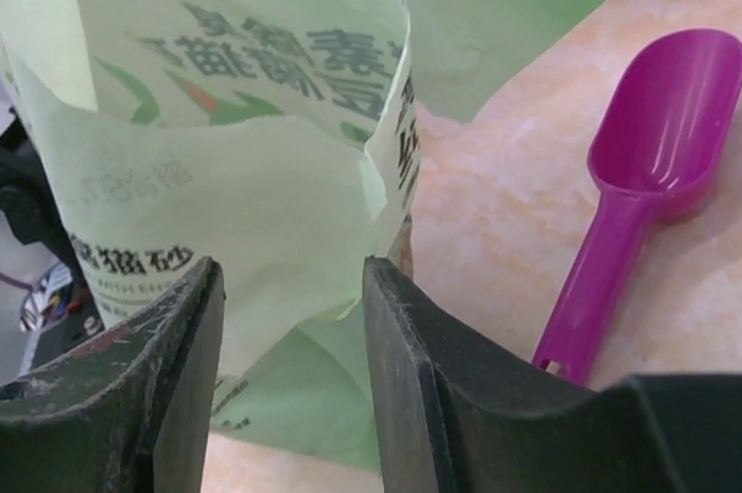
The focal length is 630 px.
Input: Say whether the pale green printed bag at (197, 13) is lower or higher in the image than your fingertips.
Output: higher
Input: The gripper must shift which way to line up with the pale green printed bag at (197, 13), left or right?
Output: left
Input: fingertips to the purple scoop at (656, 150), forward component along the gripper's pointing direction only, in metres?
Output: 0.151 metres
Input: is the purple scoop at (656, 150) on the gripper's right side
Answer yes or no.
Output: yes
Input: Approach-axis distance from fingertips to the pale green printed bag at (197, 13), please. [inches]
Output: 2.6 inches
